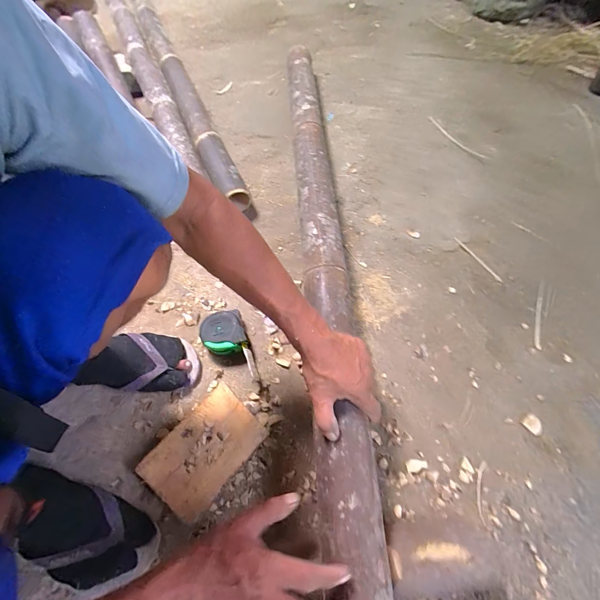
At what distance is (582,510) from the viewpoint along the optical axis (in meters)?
0.452

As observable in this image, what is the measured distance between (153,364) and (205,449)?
170mm

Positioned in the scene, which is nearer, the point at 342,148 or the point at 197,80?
the point at 342,148

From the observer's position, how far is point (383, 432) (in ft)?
1.676

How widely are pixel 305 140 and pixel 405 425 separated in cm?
62.9

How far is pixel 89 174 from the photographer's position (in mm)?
232

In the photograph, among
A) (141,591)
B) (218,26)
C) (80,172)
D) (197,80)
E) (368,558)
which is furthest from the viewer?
(218,26)

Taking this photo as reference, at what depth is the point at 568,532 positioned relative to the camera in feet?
1.437

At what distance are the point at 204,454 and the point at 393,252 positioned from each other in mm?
528

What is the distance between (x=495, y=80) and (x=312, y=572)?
120.8cm

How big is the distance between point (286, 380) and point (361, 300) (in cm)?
22.1

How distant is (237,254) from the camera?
0.365 metres

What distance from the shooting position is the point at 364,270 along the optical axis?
0.656m

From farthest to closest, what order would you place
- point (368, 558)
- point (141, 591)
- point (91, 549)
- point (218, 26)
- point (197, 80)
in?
point (218, 26) → point (197, 80) → point (91, 549) → point (368, 558) → point (141, 591)

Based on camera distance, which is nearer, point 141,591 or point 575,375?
point 141,591

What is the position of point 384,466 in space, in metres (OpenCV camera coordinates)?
(0.133, 0.261, 0.488)

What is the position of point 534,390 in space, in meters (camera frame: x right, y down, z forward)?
(0.407, 0.158, 0.540)

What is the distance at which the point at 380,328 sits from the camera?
59.9 centimetres

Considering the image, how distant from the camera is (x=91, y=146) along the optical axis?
0.225m

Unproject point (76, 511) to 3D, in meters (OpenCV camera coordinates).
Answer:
(-0.301, 0.285, 0.418)

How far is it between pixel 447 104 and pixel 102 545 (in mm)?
1290

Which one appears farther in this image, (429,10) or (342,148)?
(429,10)

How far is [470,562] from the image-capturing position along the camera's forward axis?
0.381 meters
